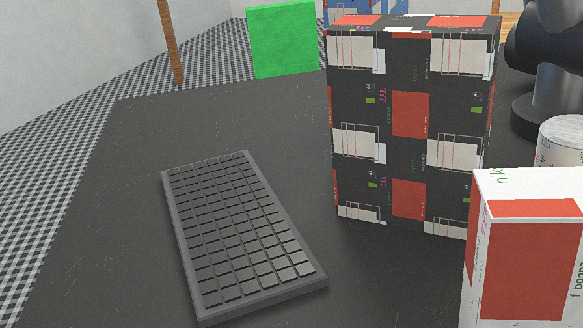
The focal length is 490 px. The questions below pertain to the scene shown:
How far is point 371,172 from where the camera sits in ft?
1.758

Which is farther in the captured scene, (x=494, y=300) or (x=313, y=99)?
(x=313, y=99)

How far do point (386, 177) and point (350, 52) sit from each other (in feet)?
0.465

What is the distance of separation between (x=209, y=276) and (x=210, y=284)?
0.038 feet

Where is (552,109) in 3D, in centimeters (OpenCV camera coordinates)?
(35.7, -7.4, 67.4)

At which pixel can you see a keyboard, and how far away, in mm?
(236, 239), 542 mm

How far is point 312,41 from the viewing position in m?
2.444

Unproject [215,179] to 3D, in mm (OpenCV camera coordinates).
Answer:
(-101, 21, 657)

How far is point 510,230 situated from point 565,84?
0.442m

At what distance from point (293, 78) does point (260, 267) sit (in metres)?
0.583

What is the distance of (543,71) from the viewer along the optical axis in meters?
0.668

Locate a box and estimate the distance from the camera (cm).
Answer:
(410, 116), 48.3 cm

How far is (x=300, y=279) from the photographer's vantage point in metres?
0.482

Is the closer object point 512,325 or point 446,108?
point 512,325

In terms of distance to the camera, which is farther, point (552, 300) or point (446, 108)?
point (446, 108)

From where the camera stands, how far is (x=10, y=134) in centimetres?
252.5

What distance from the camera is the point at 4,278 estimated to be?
153.5 centimetres

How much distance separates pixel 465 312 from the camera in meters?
0.391

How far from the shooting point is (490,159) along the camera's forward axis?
2.171 ft
